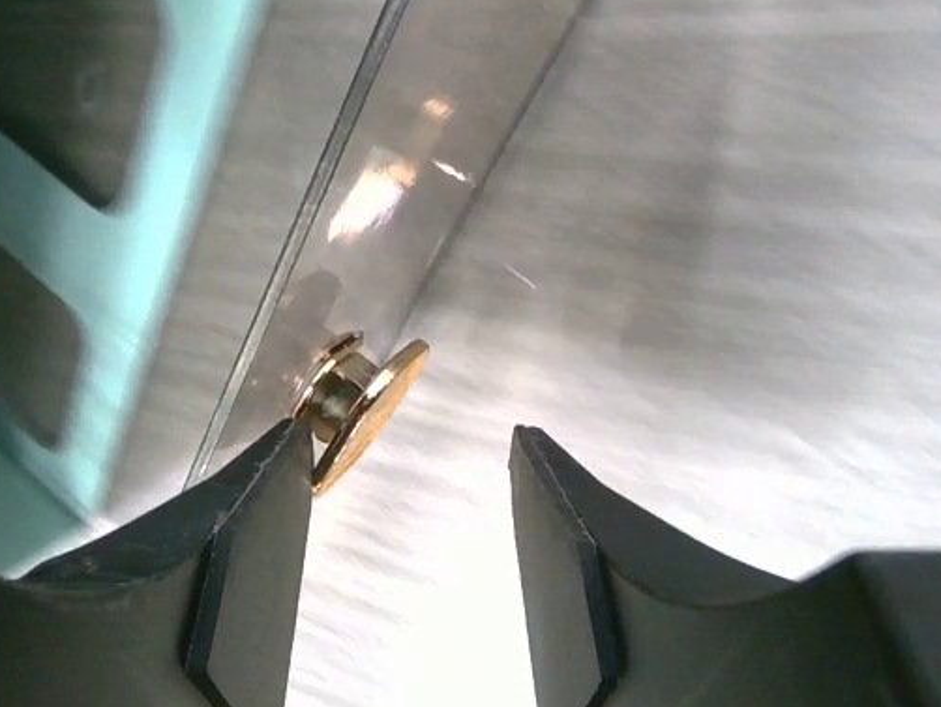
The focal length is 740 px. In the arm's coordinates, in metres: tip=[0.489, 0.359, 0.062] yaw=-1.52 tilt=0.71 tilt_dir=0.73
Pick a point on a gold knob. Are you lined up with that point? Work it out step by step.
Gold knob: at (368, 402)
Going straight down, the gripper lands at: (490, 378)
Error right in the image ≈ -0.011 m
Error up in the image ≈ 0.007 m (measured in the arm's xy plane; from this camera angle, the point appears below the landing spot)
Image right, in the arm's axes = (cos(yaw), sin(yaw)) = (cos(-1.52), sin(-1.52)) = (0.051, -0.999)
Image up, in the arm's axes = (-sin(yaw), cos(yaw)) = (0.999, 0.051)
Move = error right * image right + error up * image up = -0.011 * (0.051, -0.999) + 0.007 * (0.999, 0.051) = (0.006, 0.011) m
New position = tip + move = (0.489, 0.359) + (0.006, 0.011) = (0.495, 0.370) m
Distance to move = sqrt(0.006^2 + 0.011^2) = 0.013 m
Lined up (within 0.02 m)? 0.013 < 0.02, so yes
